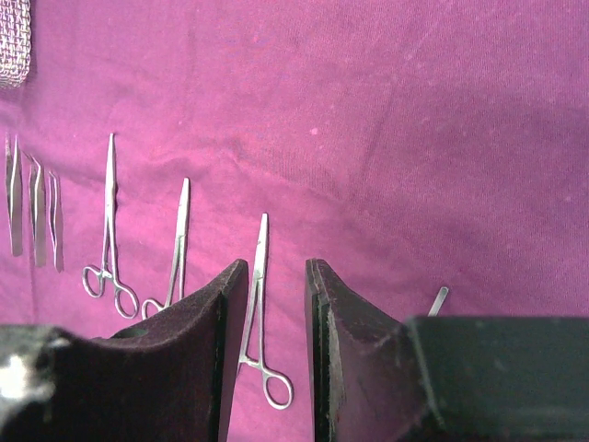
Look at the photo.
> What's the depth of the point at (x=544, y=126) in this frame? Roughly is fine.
Roughly 6 in
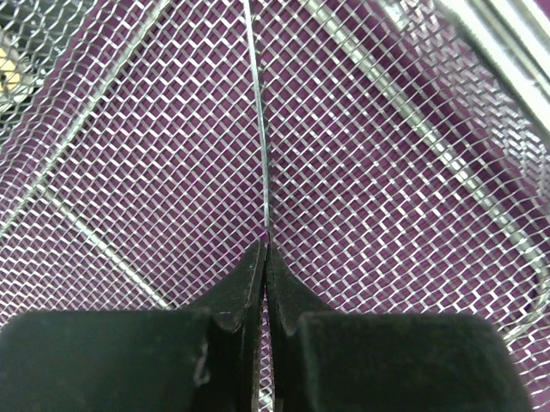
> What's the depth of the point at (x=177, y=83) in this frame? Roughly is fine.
Roughly 6 in
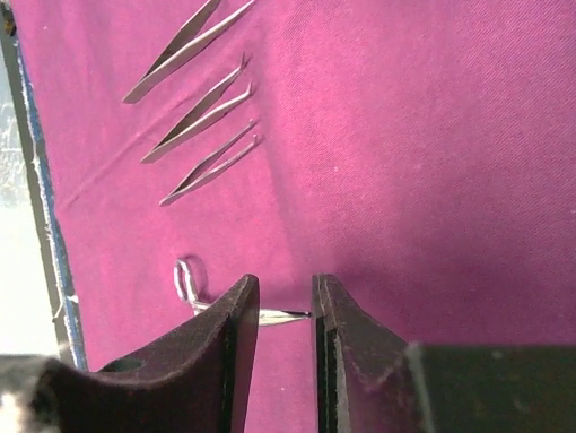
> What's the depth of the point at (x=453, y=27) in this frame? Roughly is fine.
Roughly 5 in
